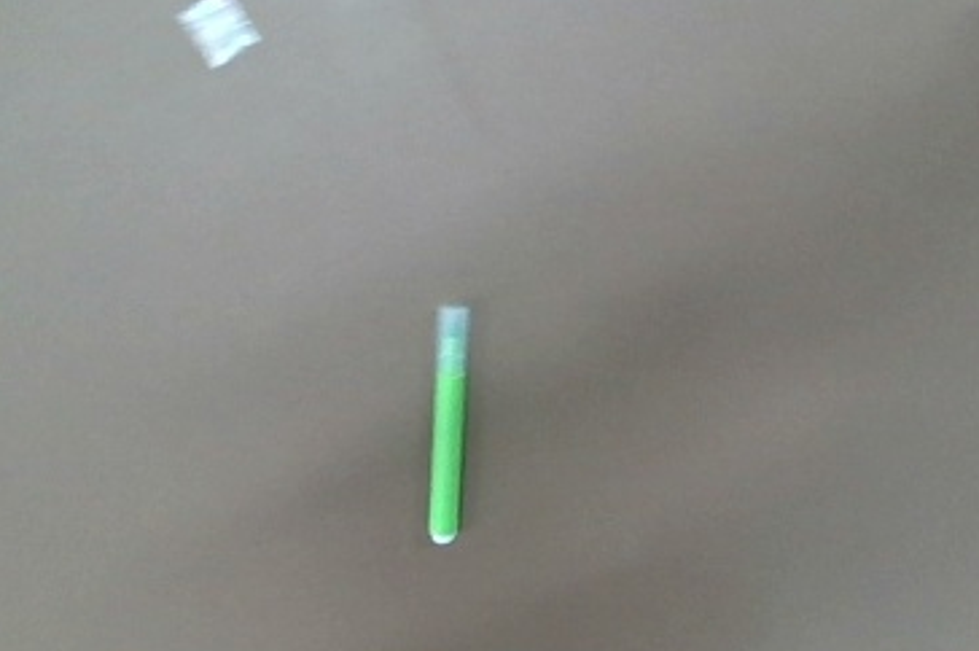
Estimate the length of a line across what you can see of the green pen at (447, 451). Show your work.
True size ≈ 13.2 cm
Edges: (443, 544), (454, 305)
Size in pixels = √((454 − 443)² + (544 − 305)²) = 239 px
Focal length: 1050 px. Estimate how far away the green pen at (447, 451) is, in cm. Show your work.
Depth = focal length × true size / size in pixels = 1050 × 13.2 / 239 = 58.0 cm
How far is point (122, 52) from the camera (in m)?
0.50
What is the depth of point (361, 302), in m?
0.54
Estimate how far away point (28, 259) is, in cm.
52.5
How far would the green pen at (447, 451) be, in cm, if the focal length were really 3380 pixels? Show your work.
Depth = focal length × true size / size in pixels = 3380 × 13.2 / 239 = 186.7 cm
